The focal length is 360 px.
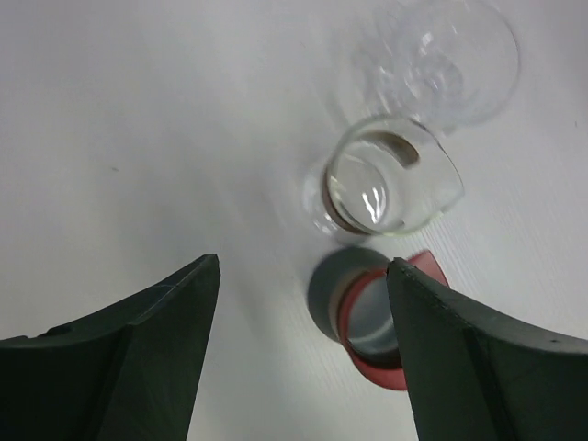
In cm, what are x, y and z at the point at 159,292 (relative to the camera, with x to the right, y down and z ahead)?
(-4.0, 2.0, 10.2)

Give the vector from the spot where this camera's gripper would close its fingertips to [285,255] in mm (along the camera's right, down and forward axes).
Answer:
(-13, 13, 185)

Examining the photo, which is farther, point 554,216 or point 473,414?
point 554,216

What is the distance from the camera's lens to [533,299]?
1.152 ft

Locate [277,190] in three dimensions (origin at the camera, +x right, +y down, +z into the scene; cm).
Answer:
(-1.9, -2.9, 33.7)

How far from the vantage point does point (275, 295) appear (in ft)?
1.090

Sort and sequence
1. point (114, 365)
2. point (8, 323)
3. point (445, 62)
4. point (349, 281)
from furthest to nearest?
point (445, 62) → point (8, 323) → point (349, 281) → point (114, 365)

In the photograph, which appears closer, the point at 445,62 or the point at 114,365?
the point at 114,365

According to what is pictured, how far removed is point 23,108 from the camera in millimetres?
323

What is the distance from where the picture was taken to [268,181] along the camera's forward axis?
337 millimetres

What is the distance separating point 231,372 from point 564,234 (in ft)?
1.157

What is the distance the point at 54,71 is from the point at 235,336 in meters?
0.295

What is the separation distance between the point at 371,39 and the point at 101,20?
10.11 inches

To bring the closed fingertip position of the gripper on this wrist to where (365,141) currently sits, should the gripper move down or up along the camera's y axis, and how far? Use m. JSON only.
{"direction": "up", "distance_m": 0.073}

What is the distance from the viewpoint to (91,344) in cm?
6.3

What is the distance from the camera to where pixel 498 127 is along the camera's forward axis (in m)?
0.356

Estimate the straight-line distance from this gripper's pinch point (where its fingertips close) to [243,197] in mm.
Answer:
197

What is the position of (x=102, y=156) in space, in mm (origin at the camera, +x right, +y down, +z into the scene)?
(-180, -59, 326)

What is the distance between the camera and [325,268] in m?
0.337

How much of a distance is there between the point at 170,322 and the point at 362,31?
34.5cm

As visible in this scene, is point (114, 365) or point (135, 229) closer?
point (114, 365)

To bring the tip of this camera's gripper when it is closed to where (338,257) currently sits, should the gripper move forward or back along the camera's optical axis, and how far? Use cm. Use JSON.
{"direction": "forward", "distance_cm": 18.9}

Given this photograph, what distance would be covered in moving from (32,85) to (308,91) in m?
0.253

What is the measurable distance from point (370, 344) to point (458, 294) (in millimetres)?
251

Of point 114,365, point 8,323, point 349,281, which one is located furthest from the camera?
point 8,323

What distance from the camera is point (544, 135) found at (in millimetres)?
359

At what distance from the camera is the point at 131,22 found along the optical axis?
13.13 inches
